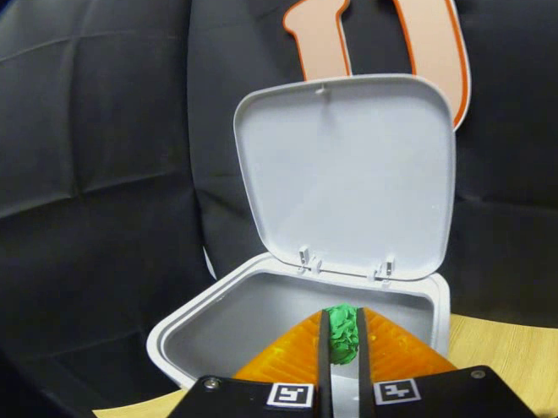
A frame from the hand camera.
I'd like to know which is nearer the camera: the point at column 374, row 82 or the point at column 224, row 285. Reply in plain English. The point at column 374, row 82 is nearer the lens.
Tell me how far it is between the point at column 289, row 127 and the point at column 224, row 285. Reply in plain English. Roughly 0.195 m.
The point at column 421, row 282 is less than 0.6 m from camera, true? yep
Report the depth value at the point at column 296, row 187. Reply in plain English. Somewhere near 0.283 m.
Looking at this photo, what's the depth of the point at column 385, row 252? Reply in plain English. It's roughly 0.256 m from the lens.
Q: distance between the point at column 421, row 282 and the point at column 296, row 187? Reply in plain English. That's roughly 0.169 m.
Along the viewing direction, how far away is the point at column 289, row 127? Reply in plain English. It's about 0.253 m away.
